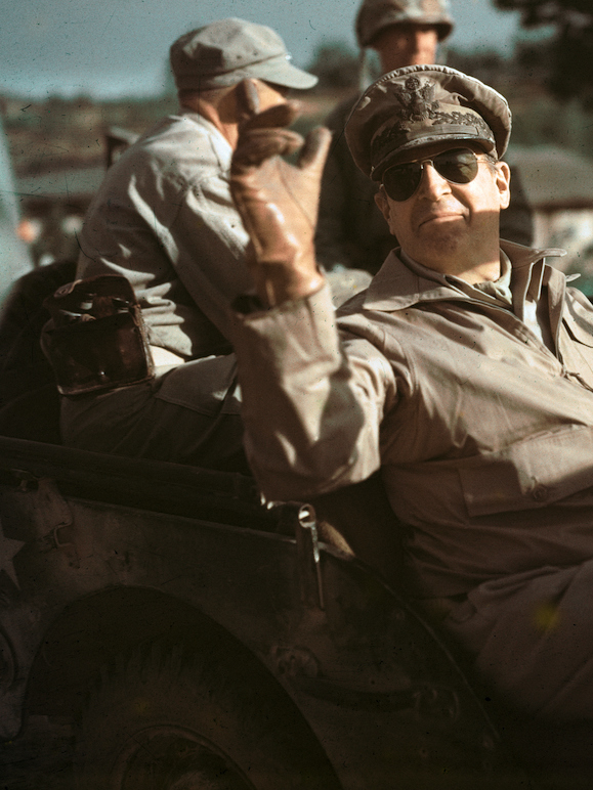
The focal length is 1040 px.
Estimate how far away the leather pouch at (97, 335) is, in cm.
260.4
